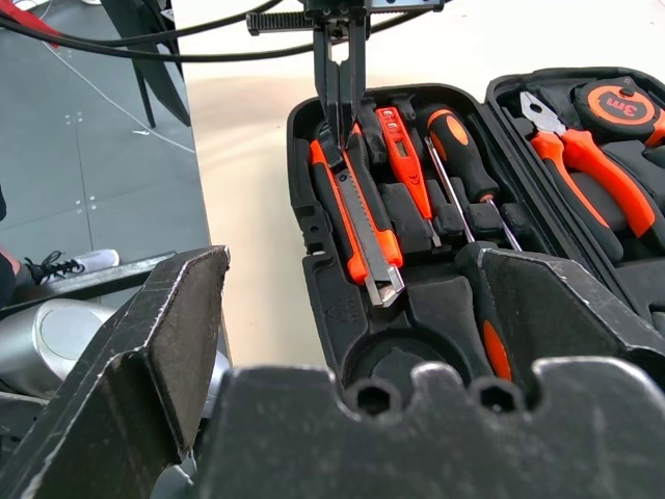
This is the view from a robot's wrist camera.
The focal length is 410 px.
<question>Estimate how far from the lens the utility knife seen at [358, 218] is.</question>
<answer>Roughly 24.0 centimetres</answer>
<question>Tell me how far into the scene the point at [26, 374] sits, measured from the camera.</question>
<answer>Roughly 32.9 centimetres</answer>
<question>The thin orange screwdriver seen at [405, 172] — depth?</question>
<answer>Roughly 26.4 centimetres</answer>
